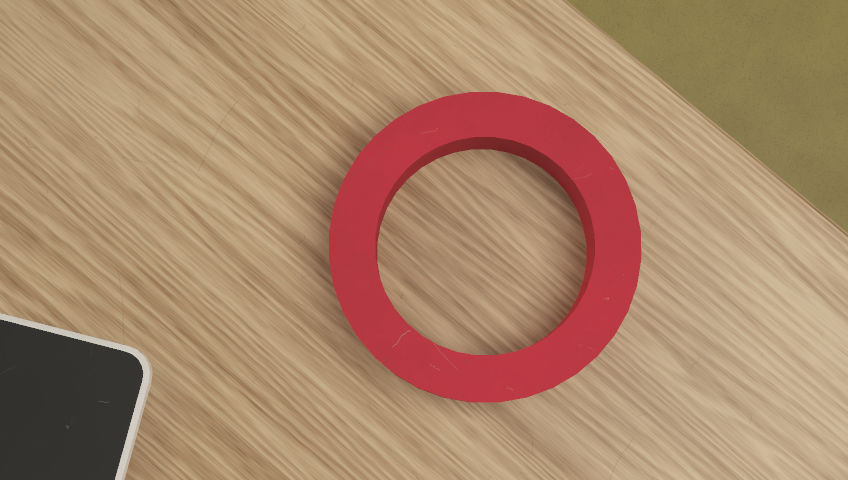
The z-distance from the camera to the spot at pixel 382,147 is 48.0cm.
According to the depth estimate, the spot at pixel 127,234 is 50.1cm from the camera.
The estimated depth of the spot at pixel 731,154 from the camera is 50.5cm.
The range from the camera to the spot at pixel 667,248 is 50.1cm.
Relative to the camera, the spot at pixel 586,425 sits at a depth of 49.3cm.
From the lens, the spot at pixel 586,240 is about 49.9cm away.
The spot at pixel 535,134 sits 48.1cm from the camera.
